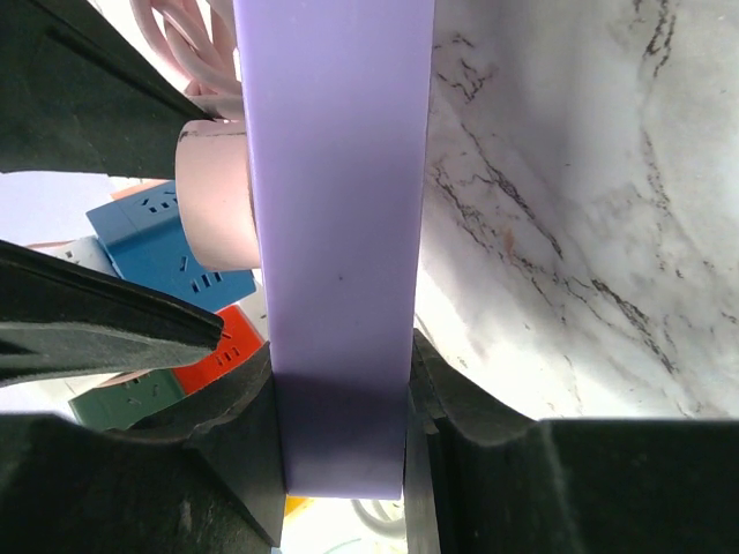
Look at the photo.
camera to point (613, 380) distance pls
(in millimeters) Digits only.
132
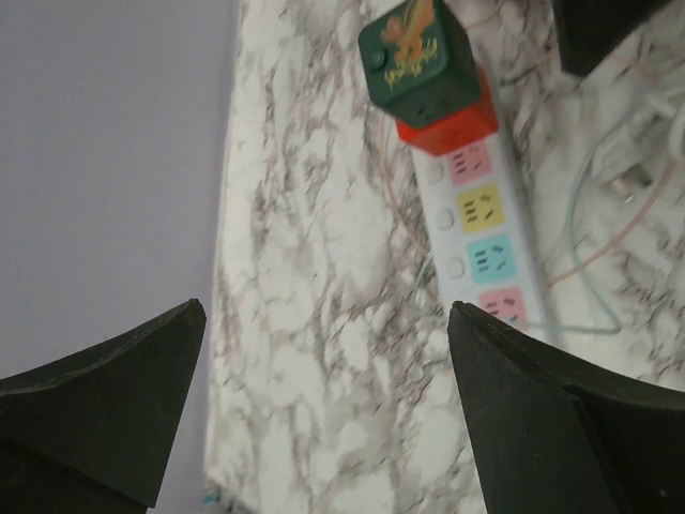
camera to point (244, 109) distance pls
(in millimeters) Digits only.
569
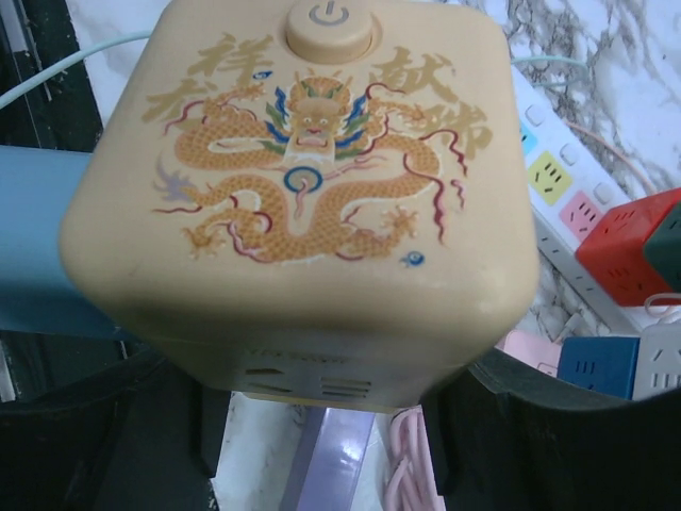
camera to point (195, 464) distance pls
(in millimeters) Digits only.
99
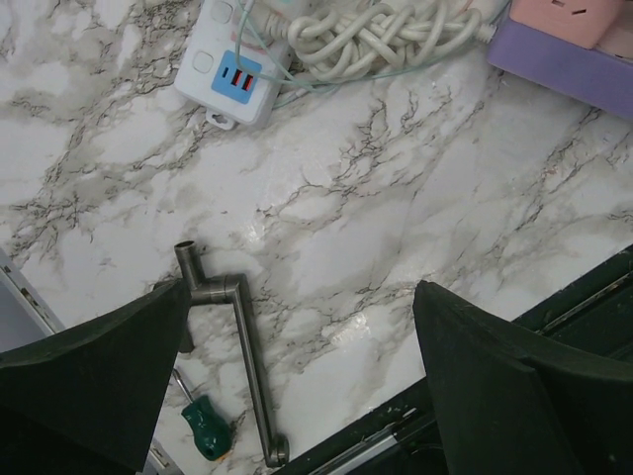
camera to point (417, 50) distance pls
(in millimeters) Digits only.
300
